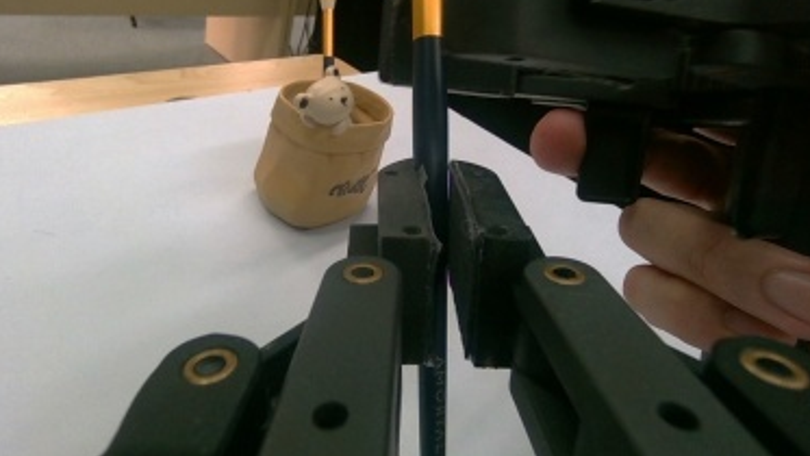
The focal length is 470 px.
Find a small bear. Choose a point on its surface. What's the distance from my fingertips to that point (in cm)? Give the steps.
Where the fingertips would meet: at (429, 224), depth ~ 11.2 cm
Small bear: at (324, 105), depth ~ 25.8 cm
Forward = object depth - fingertip depth = 25.8 - 11.2 = 14.6 cm
Right of the fingertips ~ -4.3 cm
Down from the fingertips ~ -5.6 cm
Distance = sqrt(forward**2 + right**2 + down**2) = sqrt(14.6**2 + (-4.3)**2 + (-5.6)**2) = 16.2 cm
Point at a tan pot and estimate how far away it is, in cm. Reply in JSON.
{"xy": [318, 166], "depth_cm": 28.4}
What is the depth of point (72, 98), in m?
0.402
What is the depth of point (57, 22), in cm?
204.7
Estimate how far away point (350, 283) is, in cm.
7.0
